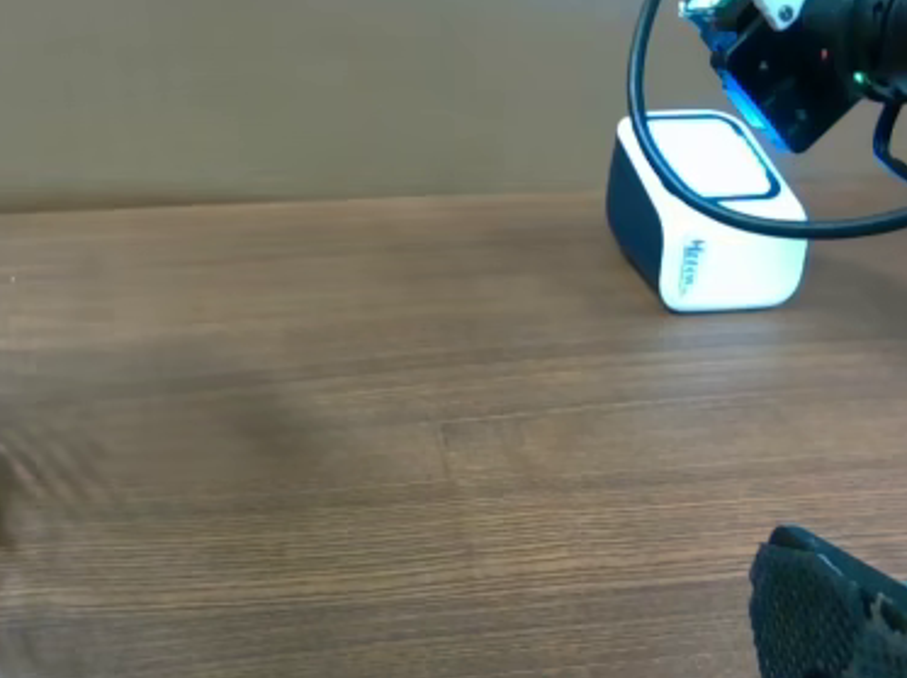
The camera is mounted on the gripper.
The Euclidean distance from the gripper fingertips to the small white box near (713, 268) is 42 centimeters.
